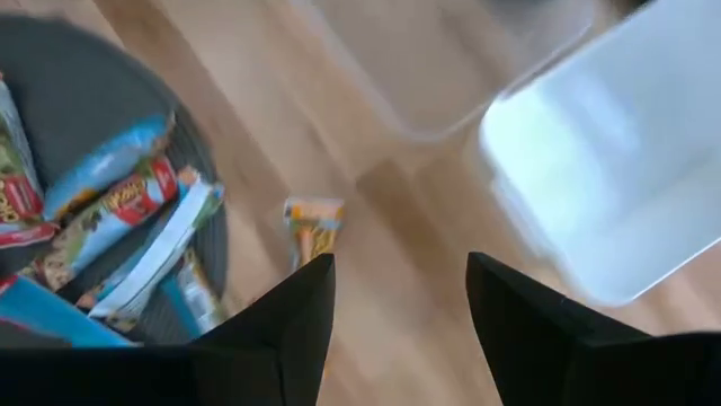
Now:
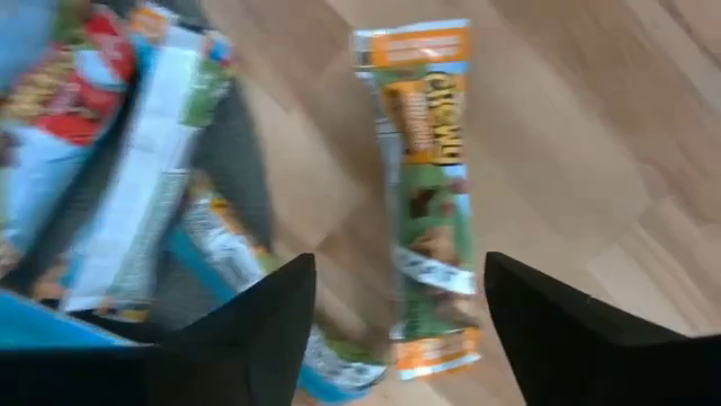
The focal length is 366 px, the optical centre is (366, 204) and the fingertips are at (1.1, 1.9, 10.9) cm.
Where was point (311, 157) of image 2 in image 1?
[255, 251]
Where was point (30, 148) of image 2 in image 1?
[105, 223]
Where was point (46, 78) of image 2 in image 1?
[127, 190]
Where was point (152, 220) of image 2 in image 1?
[158, 272]
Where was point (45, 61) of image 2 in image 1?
[129, 181]
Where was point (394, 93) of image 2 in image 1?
[298, 234]
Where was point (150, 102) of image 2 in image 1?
[177, 213]
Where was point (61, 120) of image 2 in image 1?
[127, 211]
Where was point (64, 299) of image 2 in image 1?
[92, 309]
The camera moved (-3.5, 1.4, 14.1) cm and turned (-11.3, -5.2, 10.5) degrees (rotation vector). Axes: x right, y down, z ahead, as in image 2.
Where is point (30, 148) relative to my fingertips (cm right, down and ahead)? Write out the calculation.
Same point in image 1: (105, 223)
Lens distortion: small
Corrected for the turn = (105, 223) rotated by (11.3, 5.2, -10.5) degrees = (154, 194)
Disparity in x = 154 - 30 = 124 px
Pixels from centre = 154 - 366 = -212 px
Depth = (focal length * move right - pixels from centre * move ahead) / disparity = (366 * (-3.5) - (-212) * 14.1) / 124 = (-1281 - (-2989.2)) / 124 = 1708.2 / 124 = 13.8 cm
Right of the camera = (x - centre x) * depth / focal length = (30 - 366) * 13.8 / 366 = -12.7 cm
Down from the camera = (y - centre y) * depth / focal length = (148 - 204) * 13.8 / 366 = -2.1 cm
Offset = (right, down, depth) - fingertips = (-12.7, -2.1, 13.8) - (1.1, 1.9, 10.9) = (-13.8, -4.0, 2.9) cm
Between the fingers? no
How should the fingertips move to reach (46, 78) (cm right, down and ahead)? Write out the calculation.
Same point in image 1: (127, 190)
Lens distortion: small
Corrected for the turn = (127, 190) rotated by (11.3, 5.2, -10.5) degrees = (164, 159)
Disparity in x = 164 - 46 = 118 px
Pixels from centre = 164 - 366 = -202 px
Depth = (focal length * move right - pixels from centre * move ahead) / disparity = (366 * (-3.5) - (-202) * 14.1) / 118 = (-1281 - (-2848.2)) / 118 = 1567.2 / 118 = 13.3 cm
Right of the camera ~ -11.8 cm
Down from the camera ~ -4.6 cm
Offset = (right, down, depth) - fingertips = (-11.8, -4.6, 13.3) - (1.1, 1.9, 10.9) = (-12.9, -6.5, 2.4) cm
Between the fingers? no
